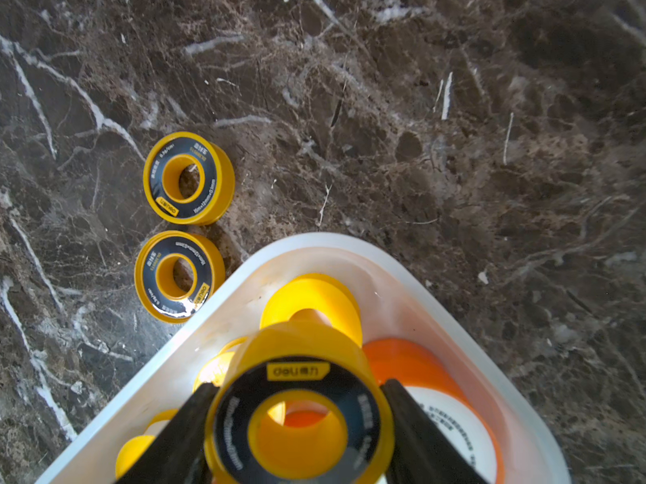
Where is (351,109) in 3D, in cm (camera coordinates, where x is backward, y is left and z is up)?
(-17.4, -1.7, 7.9)

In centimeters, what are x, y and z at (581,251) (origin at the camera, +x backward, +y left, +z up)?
(-16.9, -14.6, -0.5)

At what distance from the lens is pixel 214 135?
18.0cm

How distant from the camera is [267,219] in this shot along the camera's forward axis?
0.180m

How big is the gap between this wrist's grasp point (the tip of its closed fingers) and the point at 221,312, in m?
0.055

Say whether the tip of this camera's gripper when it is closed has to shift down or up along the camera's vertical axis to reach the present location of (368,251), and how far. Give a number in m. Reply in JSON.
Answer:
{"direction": "up", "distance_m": 0.047}

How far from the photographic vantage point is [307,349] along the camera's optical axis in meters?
0.076

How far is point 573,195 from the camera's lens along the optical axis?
168mm

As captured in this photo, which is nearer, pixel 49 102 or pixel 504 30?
pixel 504 30

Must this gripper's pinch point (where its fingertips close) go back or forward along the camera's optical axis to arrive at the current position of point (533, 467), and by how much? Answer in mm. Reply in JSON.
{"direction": "forward", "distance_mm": 21}

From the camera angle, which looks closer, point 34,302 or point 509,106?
point 509,106

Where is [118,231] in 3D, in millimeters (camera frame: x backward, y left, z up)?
(-187, 151, 7)

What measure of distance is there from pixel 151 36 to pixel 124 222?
0.125m

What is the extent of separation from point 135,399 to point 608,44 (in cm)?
31.2

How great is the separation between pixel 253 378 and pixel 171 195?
0.136 m

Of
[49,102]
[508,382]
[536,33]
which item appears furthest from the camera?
[49,102]

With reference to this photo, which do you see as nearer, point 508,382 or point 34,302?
point 508,382

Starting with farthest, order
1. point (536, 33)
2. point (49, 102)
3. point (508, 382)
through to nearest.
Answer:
point (49, 102)
point (536, 33)
point (508, 382)

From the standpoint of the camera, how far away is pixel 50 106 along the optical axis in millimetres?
188

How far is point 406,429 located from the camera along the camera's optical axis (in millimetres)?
73

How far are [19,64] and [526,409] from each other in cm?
37.2

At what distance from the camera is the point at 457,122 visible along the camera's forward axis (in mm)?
171

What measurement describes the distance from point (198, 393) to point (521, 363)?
0.597ft

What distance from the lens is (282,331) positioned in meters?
0.083

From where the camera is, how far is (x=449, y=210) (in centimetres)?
17.3

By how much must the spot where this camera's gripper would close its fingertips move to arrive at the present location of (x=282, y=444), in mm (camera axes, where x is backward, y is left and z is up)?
(10, 5, -9)

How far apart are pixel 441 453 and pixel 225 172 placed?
16.1cm
